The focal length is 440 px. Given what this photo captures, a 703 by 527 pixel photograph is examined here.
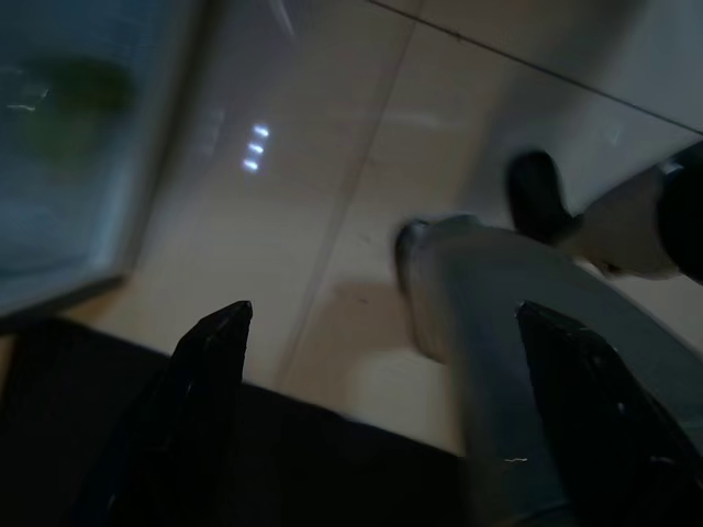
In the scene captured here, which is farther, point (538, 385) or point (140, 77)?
point (140, 77)

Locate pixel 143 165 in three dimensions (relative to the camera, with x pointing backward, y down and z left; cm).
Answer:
(-53.9, -12.2, 25.5)

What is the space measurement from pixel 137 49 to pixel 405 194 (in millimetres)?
354

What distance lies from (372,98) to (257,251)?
25.3cm

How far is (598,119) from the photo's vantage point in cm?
57.5

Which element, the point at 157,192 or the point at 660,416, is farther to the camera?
the point at 157,192

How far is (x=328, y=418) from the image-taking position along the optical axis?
26.04 inches

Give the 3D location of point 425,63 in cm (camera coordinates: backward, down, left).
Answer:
(-56.2, -25.8, -9.5)

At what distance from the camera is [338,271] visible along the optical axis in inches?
24.51

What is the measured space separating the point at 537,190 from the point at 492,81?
0.499 ft

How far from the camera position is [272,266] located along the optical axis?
1.993ft

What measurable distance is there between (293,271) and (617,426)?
1.835ft

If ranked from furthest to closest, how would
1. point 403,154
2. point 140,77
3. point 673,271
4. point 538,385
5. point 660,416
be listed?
point 403,154, point 140,77, point 673,271, point 538,385, point 660,416

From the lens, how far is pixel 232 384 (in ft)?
0.324

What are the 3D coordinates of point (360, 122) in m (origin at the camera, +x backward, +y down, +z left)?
(-0.570, -0.183, -0.013)

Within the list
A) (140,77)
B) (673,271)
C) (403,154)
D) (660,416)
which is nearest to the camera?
(660,416)

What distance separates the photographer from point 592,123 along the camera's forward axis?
0.576 meters

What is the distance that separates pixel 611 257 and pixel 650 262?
5.1 cm

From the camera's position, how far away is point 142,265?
0.598m

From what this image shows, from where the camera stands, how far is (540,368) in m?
0.100

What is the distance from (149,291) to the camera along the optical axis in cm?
60.2

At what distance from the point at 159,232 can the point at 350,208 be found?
0.258m
